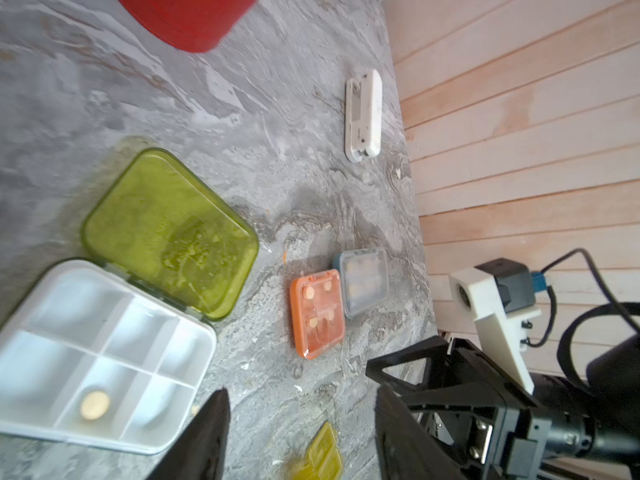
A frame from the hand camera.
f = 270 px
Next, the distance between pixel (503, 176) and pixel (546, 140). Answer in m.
0.078
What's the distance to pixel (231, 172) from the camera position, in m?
0.204
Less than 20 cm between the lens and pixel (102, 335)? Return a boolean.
true
